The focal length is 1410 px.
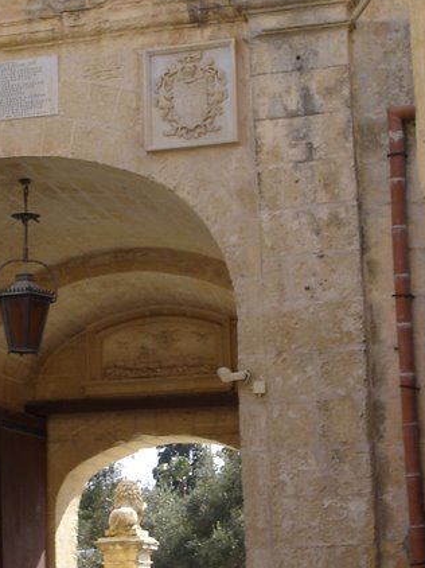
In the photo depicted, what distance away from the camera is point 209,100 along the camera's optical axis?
814cm

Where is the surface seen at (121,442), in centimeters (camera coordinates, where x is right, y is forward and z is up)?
(-80, 1239, -139)

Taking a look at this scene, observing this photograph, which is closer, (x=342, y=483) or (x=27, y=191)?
(x=342, y=483)

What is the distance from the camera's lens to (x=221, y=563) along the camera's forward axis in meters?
30.4

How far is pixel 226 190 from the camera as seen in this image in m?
8.06

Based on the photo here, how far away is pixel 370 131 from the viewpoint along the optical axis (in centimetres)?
797

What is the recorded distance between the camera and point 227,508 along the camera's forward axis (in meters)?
31.1

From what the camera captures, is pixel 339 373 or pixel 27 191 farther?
pixel 27 191

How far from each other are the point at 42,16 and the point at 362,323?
2682 mm

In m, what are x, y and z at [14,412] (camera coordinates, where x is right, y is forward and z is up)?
(-1.68, 11.90, -1.09)

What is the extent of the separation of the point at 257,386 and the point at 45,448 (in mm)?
5207

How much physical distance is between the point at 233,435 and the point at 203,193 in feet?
15.5

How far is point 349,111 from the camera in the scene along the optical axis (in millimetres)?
7937

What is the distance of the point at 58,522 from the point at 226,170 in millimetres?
5557

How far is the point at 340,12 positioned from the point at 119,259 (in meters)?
3.54

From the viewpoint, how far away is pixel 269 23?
8.11 m

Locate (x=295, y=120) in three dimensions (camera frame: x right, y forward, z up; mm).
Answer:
(461, 8002, 918)

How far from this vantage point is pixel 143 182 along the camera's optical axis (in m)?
8.36

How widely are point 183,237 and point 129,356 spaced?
275 centimetres

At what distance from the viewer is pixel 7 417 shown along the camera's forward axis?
1153cm
